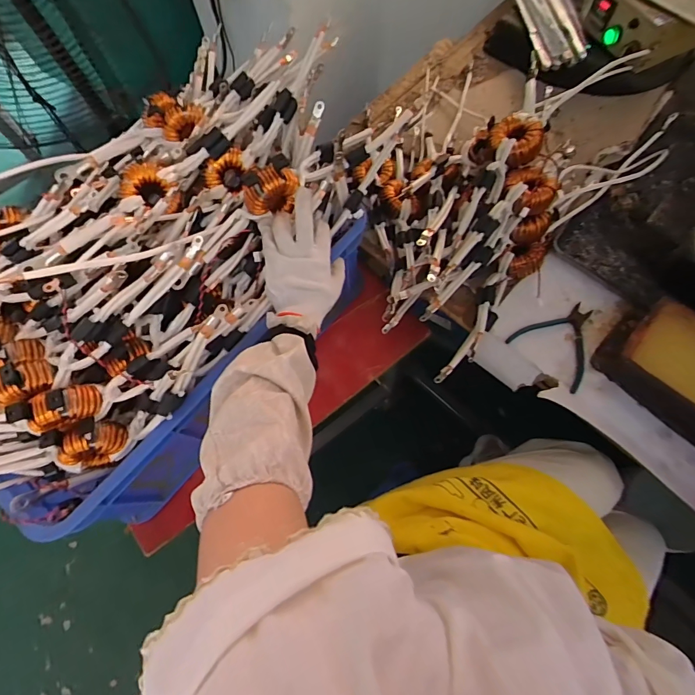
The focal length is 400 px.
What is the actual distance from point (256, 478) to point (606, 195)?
2.410 ft

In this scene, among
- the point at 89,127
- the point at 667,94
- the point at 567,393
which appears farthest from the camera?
the point at 89,127

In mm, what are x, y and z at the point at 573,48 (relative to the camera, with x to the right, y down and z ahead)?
(442, -586, 776)

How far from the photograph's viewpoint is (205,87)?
67.4 cm

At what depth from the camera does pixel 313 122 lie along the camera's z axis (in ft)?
1.830

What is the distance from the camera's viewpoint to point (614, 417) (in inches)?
23.36

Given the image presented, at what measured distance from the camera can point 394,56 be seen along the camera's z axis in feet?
4.235

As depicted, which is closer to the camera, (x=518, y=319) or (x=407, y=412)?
(x=518, y=319)

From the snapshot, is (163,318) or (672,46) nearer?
(163,318)

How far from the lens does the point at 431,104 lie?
2.830 feet

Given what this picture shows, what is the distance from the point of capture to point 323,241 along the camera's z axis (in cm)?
53.4

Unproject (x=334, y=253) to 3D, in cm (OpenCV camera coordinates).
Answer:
(-1.9, -13.7, 57.6)

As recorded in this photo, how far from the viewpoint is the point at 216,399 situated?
1.334 feet

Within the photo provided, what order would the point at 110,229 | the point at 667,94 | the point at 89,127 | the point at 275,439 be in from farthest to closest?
the point at 89,127 → the point at 667,94 → the point at 110,229 → the point at 275,439

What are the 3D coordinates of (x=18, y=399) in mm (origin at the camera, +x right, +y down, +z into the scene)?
(-387, 61, 466)

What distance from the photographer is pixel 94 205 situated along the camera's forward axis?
0.547m

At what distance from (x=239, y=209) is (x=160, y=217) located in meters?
0.103

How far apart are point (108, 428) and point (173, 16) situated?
1727 millimetres

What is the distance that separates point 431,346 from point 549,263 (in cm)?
64.6

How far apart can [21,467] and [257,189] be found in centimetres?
46.3

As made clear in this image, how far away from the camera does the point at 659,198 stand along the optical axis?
2.196 feet

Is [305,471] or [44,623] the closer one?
[305,471]

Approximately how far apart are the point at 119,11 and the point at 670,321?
1847mm
